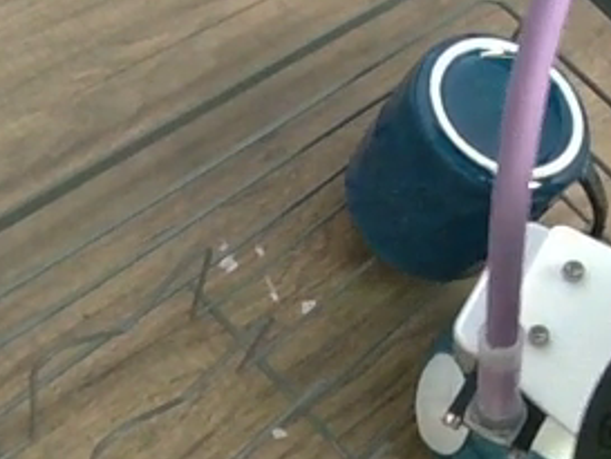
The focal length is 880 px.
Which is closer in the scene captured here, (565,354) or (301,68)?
(565,354)

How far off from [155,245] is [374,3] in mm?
219

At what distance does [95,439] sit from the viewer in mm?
364

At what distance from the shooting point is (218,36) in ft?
1.596

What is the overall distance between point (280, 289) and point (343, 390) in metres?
0.056

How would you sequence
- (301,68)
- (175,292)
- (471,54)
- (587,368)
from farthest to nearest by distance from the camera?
(301,68) → (175,292) → (471,54) → (587,368)

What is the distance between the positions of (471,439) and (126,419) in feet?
0.469

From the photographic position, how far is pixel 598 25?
581 mm

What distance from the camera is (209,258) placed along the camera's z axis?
0.419m

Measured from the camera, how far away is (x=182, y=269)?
16.23 inches

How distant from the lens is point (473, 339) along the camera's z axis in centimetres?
23.4

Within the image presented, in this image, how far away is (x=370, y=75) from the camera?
1.655 feet

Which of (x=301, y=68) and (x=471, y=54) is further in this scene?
(x=301, y=68)

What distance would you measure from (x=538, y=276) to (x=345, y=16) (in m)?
0.319

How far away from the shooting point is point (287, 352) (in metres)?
0.407

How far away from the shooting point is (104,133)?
43.5cm

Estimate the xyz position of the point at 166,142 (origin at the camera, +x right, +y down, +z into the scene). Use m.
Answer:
(-0.071, -0.045, 0.444)

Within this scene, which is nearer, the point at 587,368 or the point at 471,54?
the point at 587,368

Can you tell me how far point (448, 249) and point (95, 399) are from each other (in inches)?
6.50

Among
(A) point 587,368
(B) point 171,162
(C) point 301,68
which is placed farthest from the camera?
(C) point 301,68

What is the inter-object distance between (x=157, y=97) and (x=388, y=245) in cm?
14.8

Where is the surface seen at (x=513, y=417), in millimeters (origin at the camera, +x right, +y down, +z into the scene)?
(52, 47, 225)

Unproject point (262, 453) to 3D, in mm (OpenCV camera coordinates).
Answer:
(-19, 97, 382)
